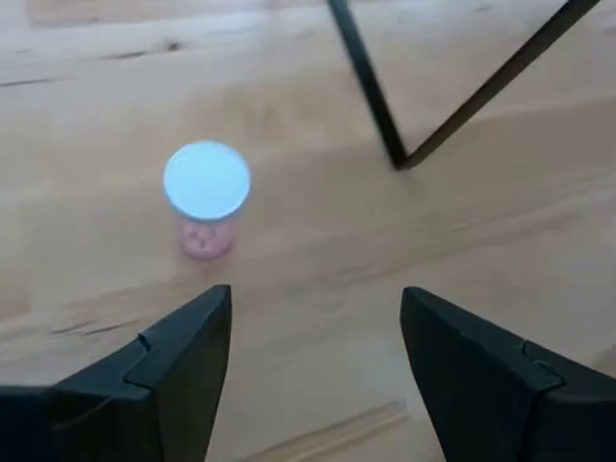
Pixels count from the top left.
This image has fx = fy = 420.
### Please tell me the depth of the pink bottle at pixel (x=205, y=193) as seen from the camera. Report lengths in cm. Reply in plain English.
The z-distance from the camera to the pink bottle at pixel (x=205, y=193) is 12.4 centimetres.

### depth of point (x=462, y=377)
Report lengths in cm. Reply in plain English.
Looking through the camera, point (x=462, y=377) is about 7.9 centimetres away.

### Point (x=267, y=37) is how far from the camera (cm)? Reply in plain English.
The z-distance from the camera to point (x=267, y=37) is 23.1 centimetres.

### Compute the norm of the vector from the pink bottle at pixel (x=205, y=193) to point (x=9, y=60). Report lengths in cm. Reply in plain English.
The Euclidean distance from the pink bottle at pixel (x=205, y=193) to point (x=9, y=60) measures 14.9 centimetres.

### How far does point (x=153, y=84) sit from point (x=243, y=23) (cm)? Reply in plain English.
The vector from point (x=243, y=23) to point (x=153, y=84) has a length of 6.3 centimetres.

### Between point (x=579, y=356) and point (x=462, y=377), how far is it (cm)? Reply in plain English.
Going straight from point (x=462, y=377) to point (x=579, y=356) covers 19.2 centimetres.

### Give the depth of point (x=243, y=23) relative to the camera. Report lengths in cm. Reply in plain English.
Point (x=243, y=23) lies at roughly 23.0 centimetres from the camera.

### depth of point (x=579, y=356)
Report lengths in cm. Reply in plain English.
From the viewpoint of this photo, point (x=579, y=356) is 22.8 centimetres away.

